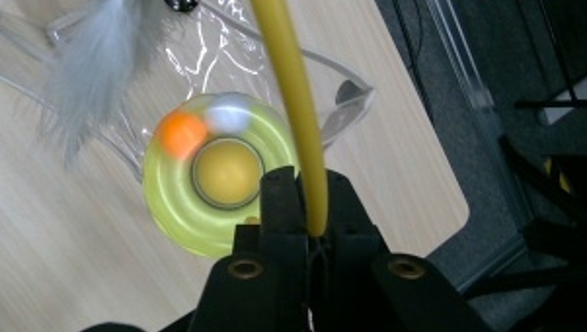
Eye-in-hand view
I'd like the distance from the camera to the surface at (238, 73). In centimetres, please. 49.0
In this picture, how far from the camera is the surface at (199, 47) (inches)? 18.5
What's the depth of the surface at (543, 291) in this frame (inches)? 62.9
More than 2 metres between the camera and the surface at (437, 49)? no
